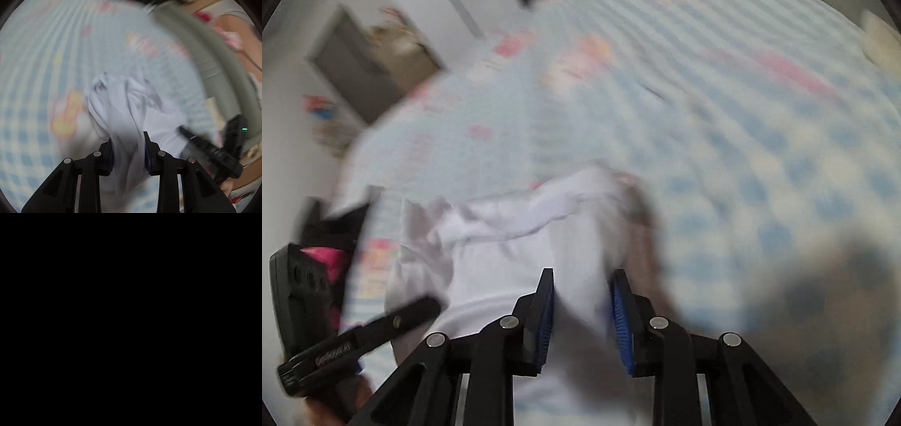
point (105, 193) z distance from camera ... 9.8 centimetres.
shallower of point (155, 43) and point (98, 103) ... Point (98, 103).
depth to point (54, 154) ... 8.8 centimetres.
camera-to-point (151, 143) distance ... 9.5 centimetres.
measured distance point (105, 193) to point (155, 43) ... 49.2 centimetres.
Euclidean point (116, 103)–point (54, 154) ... 10.0 centimetres.
